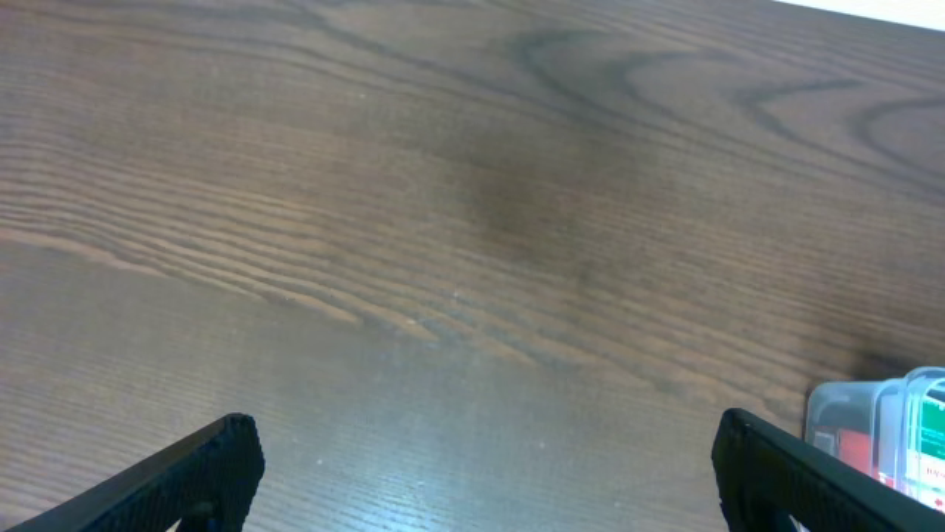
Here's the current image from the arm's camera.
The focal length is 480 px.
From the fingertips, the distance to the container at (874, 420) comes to 13 inches.
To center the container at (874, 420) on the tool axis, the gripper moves 10 inches right and 6 inches down.
